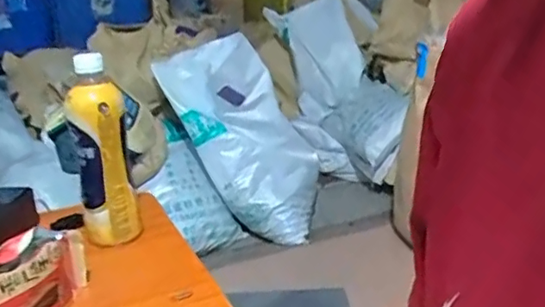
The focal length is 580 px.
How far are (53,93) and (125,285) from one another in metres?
1.563

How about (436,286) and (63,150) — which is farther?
(63,150)

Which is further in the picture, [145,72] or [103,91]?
[145,72]

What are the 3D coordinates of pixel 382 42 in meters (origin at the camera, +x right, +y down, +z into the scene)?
(0.446, -0.449, 2.363)

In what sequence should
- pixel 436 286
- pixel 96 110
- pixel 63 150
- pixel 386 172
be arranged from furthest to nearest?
1. pixel 386 172
2. pixel 63 150
3. pixel 96 110
4. pixel 436 286

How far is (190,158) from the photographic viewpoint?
1898mm

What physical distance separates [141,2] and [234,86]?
0.872 metres

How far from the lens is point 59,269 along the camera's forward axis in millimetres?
539

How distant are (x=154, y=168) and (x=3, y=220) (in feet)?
3.536

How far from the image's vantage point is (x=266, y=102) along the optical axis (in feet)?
6.095

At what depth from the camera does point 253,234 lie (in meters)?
1.893

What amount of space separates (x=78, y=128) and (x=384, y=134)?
163.1 centimetres

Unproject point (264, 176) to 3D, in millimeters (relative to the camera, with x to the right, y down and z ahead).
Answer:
(-27, 74, 1885)

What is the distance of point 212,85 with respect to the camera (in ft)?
5.814

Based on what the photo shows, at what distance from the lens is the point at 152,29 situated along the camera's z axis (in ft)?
6.313

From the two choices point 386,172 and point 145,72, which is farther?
point 386,172

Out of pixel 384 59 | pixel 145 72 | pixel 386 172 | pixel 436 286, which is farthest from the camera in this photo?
pixel 384 59

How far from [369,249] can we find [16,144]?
4.322 feet

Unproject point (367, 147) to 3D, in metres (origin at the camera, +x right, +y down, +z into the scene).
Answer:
(0.351, -0.021, 2.143)

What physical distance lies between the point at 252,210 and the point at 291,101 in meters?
0.614

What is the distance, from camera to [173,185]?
1.802m

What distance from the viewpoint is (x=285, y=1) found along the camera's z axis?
2610 millimetres

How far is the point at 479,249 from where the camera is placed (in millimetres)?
216
